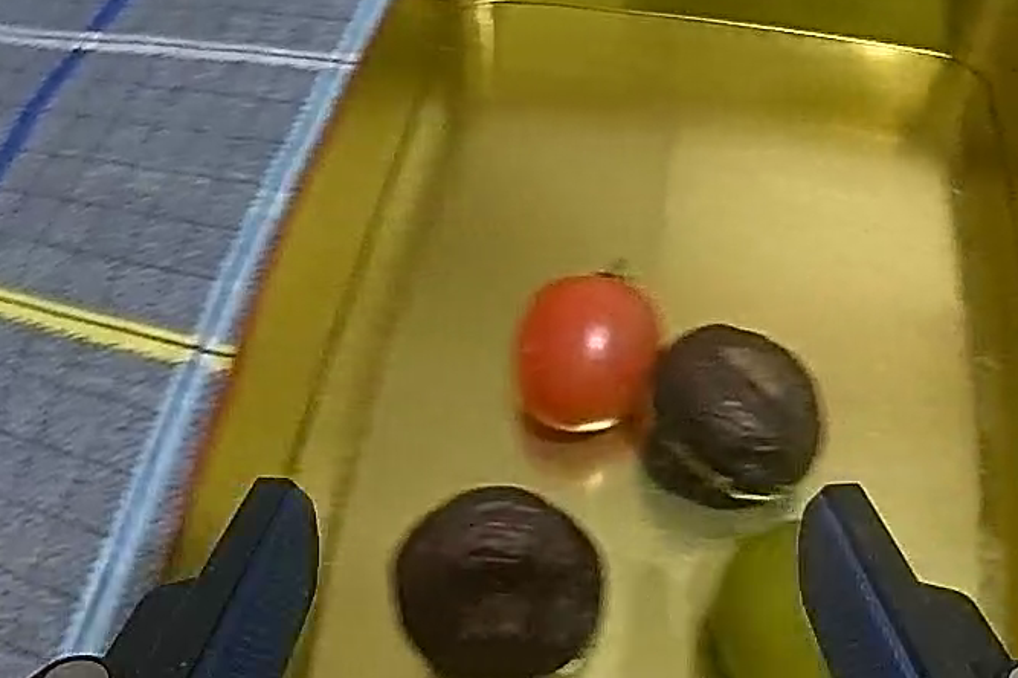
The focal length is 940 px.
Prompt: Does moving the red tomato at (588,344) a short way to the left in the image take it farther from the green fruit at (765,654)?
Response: Yes

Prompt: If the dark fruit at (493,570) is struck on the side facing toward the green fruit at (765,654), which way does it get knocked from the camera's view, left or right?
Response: Left

